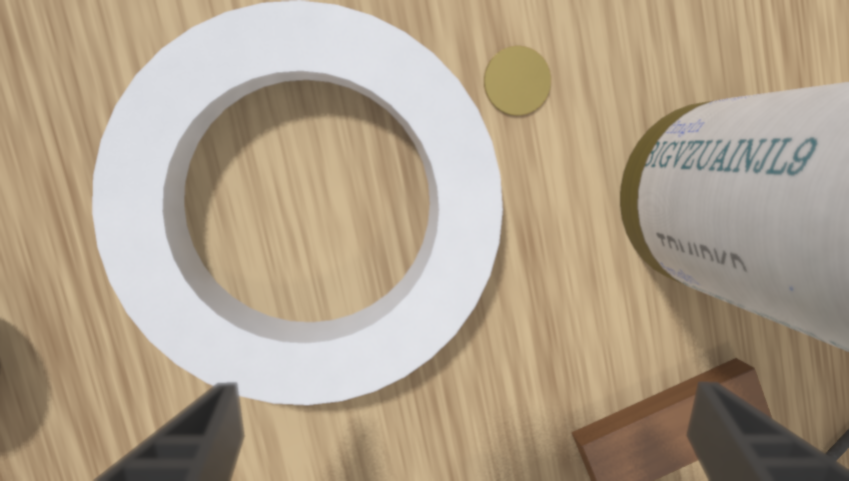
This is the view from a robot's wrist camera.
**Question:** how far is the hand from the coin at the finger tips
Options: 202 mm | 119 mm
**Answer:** 119 mm

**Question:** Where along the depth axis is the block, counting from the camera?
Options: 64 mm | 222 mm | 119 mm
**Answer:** 222 mm

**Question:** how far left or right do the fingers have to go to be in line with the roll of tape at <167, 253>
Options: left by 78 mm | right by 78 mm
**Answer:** left by 78 mm

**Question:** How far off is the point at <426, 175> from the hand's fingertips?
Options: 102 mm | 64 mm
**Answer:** 102 mm

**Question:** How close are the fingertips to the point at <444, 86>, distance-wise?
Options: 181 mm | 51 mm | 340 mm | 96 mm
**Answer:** 96 mm

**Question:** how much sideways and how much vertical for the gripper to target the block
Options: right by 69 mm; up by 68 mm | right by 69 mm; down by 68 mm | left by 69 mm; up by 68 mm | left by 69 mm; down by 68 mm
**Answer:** right by 69 mm; down by 68 mm

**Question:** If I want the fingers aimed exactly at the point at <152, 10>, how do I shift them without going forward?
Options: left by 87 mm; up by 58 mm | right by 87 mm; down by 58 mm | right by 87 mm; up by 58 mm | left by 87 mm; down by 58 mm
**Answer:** left by 87 mm; up by 58 mm

